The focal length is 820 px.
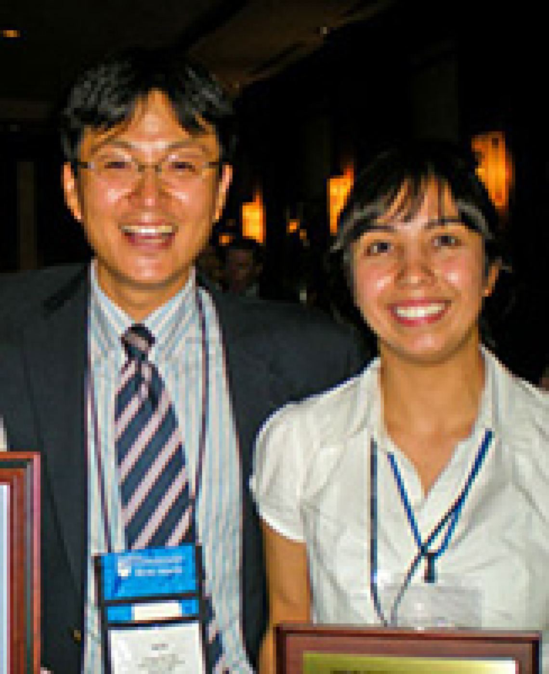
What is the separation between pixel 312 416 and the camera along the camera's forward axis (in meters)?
1.43

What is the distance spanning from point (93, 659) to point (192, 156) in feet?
2.89

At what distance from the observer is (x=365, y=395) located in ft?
4.70

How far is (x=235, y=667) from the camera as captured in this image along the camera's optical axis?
4.73 ft

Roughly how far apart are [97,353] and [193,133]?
441 millimetres

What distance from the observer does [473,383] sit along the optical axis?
1390mm

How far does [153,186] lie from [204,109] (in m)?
0.18

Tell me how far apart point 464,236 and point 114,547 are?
30.3 inches

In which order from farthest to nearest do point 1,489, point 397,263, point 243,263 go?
point 243,263, point 397,263, point 1,489

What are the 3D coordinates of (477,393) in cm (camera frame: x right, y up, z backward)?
(34, -10, -139)

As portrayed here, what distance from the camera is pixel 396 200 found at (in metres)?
1.30

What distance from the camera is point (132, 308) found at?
5.13 feet

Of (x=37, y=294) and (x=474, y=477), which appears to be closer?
(x=474, y=477)

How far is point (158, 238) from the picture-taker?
145 cm

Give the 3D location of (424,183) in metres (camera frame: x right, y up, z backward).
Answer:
(0.24, 0.24, -1.30)

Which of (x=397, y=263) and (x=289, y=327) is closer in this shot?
(x=397, y=263)

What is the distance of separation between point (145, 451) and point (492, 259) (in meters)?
0.66

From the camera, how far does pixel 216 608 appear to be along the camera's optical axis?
145 cm

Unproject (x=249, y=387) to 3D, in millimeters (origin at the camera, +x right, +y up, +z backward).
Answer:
(-49, -97, -1590)

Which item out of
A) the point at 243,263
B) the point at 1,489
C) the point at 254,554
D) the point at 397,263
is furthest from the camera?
the point at 243,263

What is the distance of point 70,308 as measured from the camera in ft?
5.21

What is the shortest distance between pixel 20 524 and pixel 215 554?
1.68 ft
